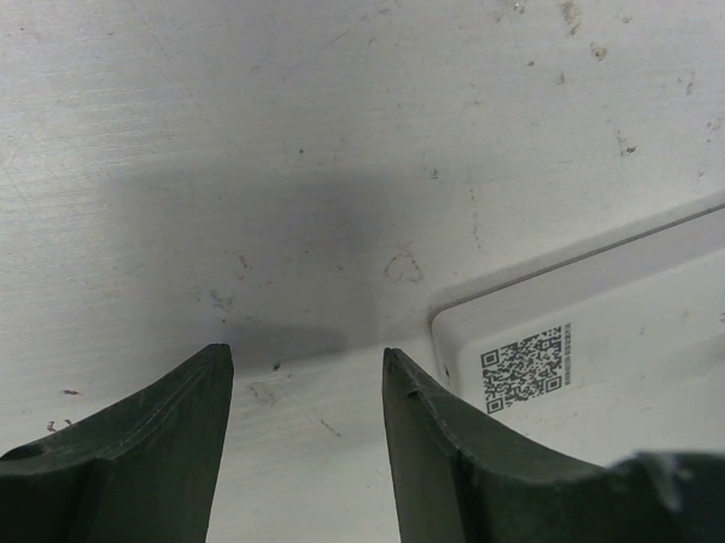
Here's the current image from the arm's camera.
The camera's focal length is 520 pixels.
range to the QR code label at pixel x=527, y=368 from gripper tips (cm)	6.6
